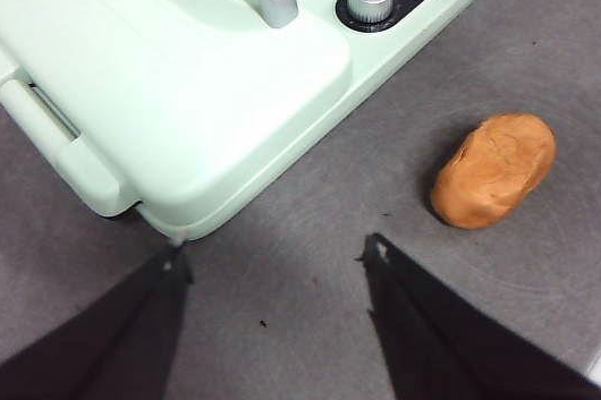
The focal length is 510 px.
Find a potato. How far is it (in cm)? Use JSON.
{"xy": [504, 156], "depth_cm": 32.7}
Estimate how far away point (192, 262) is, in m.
0.355
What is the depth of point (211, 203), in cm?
30.5
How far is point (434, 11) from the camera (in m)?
0.381
